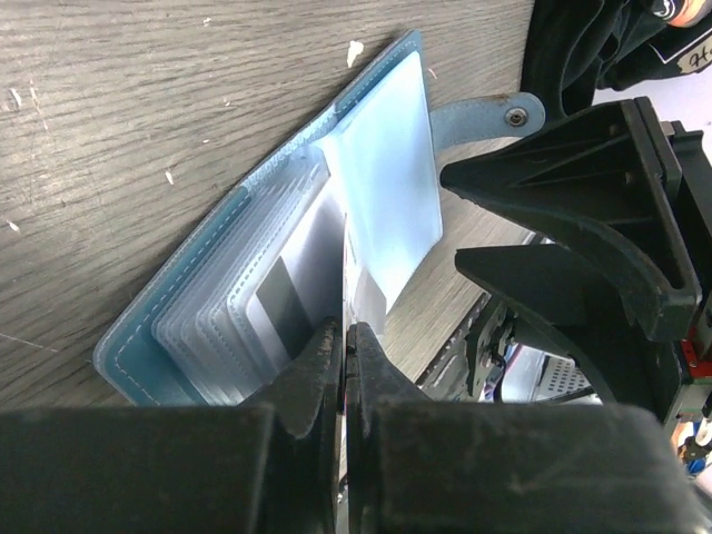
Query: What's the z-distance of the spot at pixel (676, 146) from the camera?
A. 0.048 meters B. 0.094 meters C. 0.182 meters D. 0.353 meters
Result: C. 0.182 meters
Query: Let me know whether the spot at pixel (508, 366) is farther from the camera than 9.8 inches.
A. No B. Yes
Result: B. Yes
